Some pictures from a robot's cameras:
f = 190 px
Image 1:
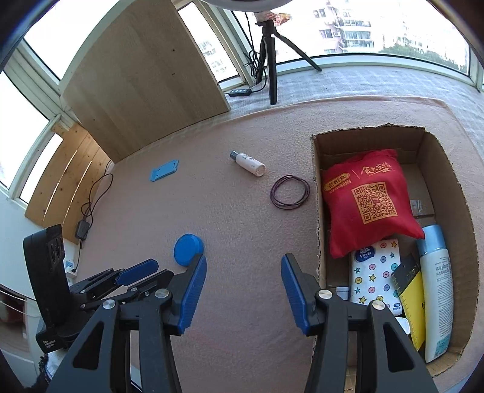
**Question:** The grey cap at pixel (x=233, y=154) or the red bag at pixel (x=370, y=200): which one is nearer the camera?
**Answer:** The red bag.

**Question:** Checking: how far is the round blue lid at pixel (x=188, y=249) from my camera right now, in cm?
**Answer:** Roughly 25.6 cm.

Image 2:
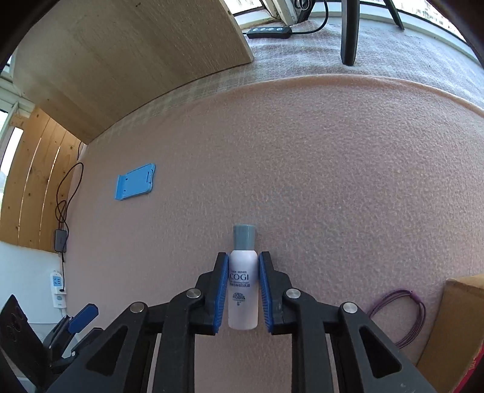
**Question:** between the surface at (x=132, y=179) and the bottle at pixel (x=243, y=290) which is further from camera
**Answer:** The surface at (x=132, y=179) is the more distant one.

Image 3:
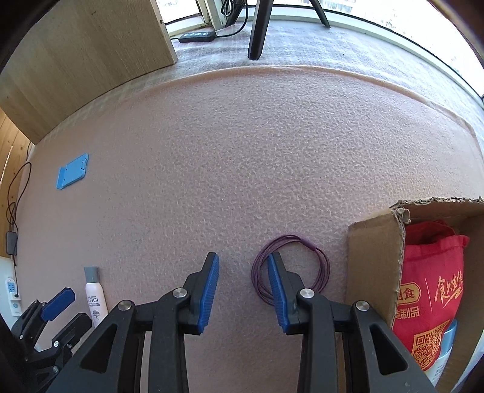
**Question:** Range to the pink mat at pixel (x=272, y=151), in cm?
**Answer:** About 14.0 cm.

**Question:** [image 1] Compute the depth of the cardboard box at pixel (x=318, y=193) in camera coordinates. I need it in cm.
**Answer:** 15.8 cm.

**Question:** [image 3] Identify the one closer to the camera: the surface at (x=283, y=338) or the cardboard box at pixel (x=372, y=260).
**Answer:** The cardboard box at pixel (x=372, y=260) is nearer.

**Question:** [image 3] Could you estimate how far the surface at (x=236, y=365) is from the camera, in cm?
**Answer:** Its depth is about 11.0 cm.

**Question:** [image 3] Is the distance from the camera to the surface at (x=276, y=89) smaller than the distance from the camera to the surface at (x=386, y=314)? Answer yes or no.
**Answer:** No

